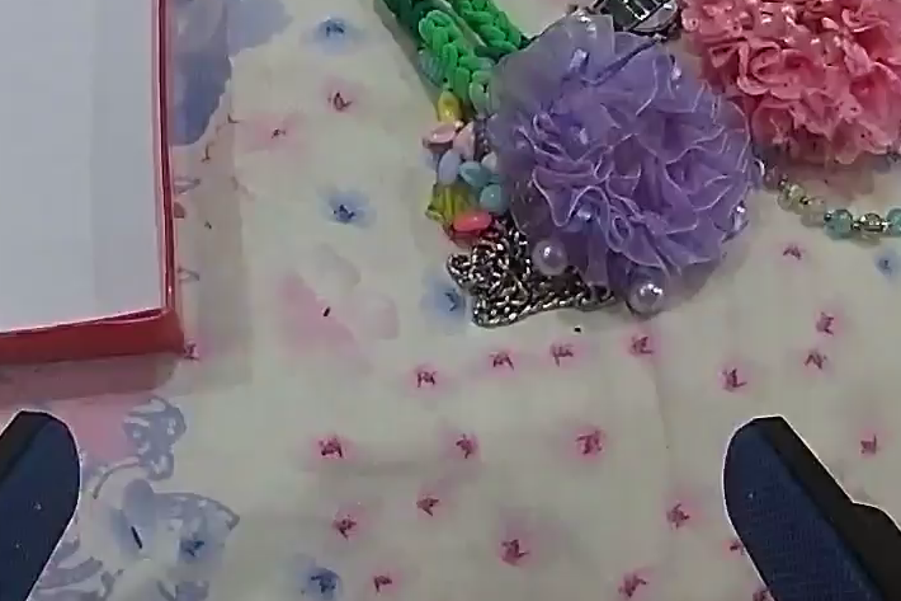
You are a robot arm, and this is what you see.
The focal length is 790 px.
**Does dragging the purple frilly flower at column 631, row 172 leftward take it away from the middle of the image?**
No

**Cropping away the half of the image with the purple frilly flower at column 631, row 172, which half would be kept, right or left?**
Left

